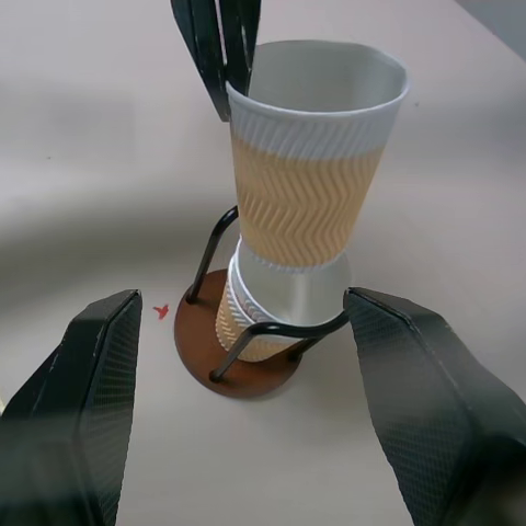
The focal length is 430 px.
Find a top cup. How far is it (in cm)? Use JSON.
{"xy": [311, 126], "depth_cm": 14.2}
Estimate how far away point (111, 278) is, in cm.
34.2
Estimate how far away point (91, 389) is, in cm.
6.4
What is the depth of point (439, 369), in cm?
6.6
